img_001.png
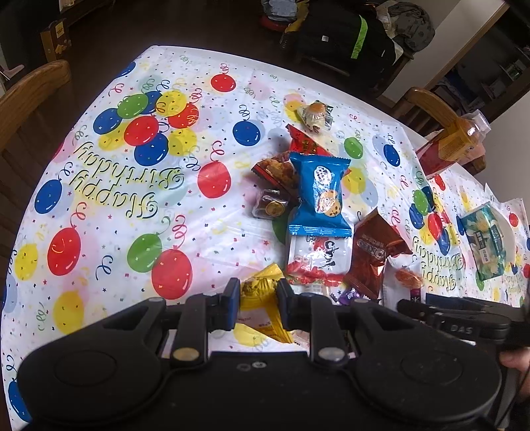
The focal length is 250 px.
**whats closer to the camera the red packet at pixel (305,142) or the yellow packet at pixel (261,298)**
The yellow packet

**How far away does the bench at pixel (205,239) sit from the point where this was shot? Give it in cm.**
25.3 cm

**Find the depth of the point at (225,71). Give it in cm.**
35.5 cm

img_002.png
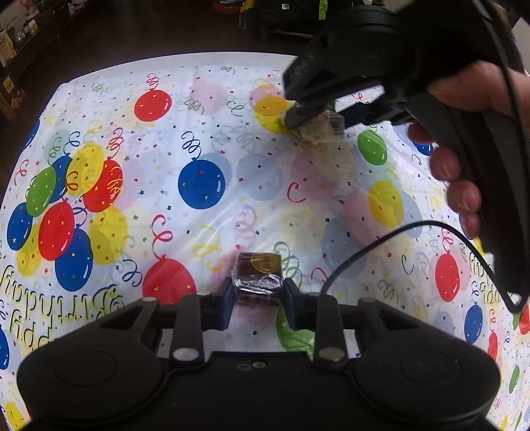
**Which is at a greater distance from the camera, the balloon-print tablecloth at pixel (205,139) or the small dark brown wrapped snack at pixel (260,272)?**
The balloon-print tablecloth

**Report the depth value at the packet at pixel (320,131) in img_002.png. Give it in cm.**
19.2 cm

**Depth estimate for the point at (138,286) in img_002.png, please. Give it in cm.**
16.0 cm

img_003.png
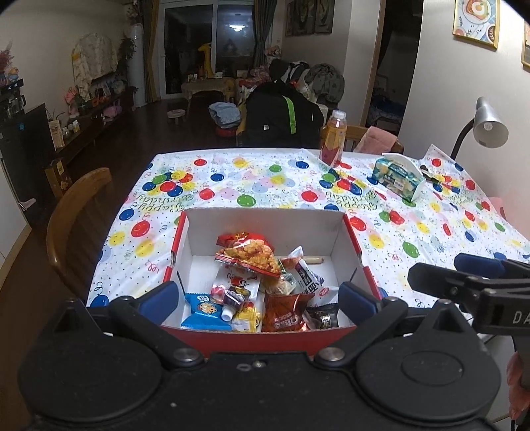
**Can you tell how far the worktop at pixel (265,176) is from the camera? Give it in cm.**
69.9 cm

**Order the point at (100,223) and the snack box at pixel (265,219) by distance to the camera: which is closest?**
The snack box at pixel (265,219)

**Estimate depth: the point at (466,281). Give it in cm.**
10.2 cm

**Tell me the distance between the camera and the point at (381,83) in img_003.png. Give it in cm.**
385.2 cm

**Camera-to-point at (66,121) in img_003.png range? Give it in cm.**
216.9 cm

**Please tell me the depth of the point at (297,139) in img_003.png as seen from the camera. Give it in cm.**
215.9 cm

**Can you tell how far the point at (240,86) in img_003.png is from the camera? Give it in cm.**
314.0 cm

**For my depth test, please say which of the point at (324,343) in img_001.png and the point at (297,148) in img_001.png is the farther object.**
The point at (297,148) in img_001.png

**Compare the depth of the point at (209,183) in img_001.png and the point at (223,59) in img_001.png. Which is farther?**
The point at (223,59) in img_001.png

